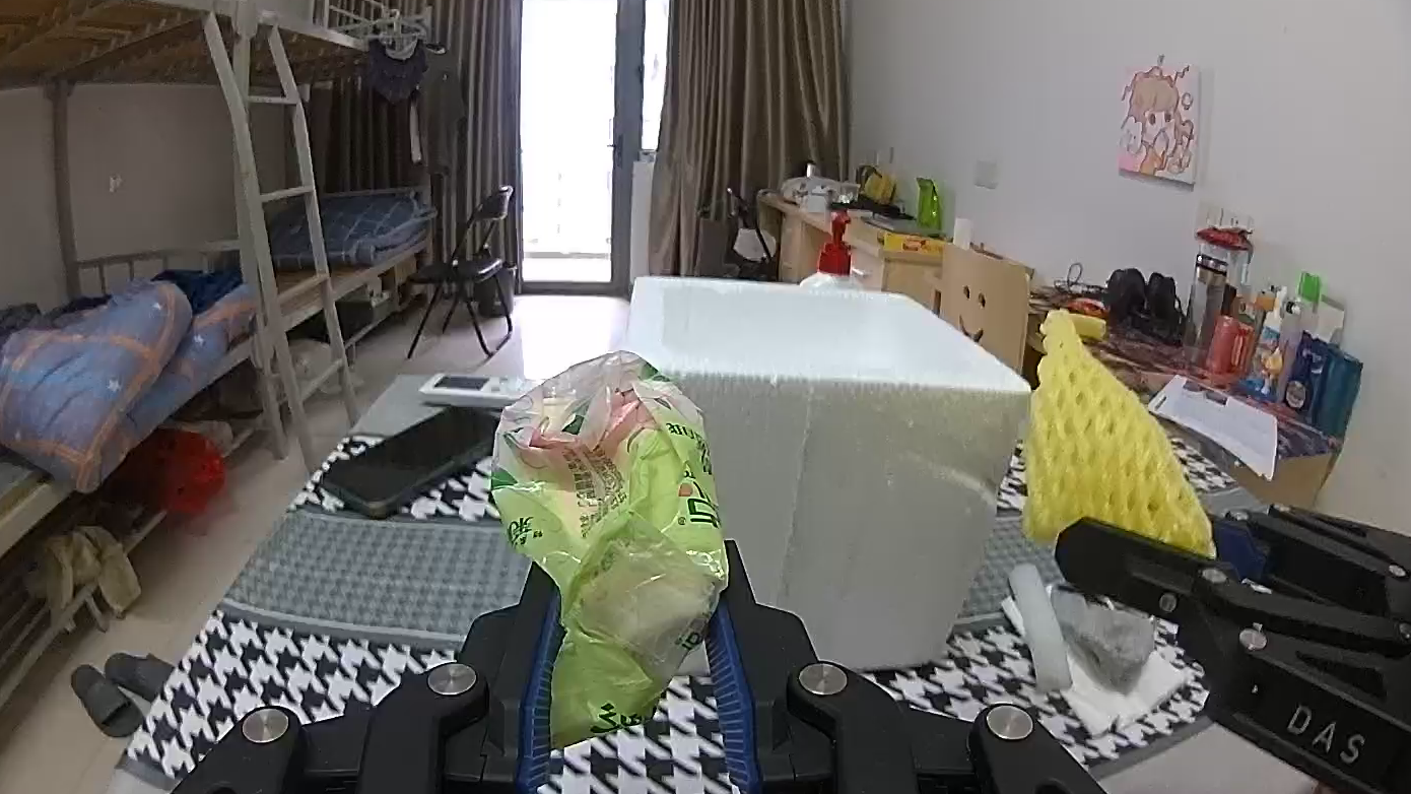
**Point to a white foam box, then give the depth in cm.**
<833, 424>, 23.4 centimetres

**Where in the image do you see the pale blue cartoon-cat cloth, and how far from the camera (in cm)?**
can't see any pale blue cartoon-cat cloth

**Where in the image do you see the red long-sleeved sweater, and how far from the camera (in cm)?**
not in the image

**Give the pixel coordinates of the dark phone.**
<417, 460>

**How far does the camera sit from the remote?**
58.4 centimetres

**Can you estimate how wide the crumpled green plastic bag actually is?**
3.2 centimetres

